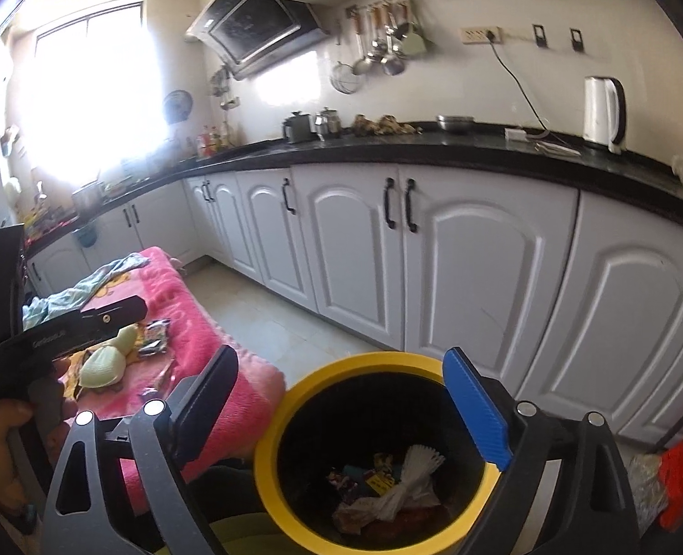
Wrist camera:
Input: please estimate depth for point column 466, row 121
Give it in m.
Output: 0.77 meters.
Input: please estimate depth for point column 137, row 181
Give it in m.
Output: 1.68 meters.
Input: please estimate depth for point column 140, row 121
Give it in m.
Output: 1.57 meters.
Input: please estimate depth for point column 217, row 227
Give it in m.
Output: 1.49 meters.
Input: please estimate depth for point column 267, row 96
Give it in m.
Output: 1.50 meters.
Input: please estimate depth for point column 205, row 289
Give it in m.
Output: 1.63 meters.
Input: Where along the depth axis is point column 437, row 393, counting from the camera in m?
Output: 0.33 meters.
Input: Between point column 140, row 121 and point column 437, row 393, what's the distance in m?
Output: 2.59 meters.
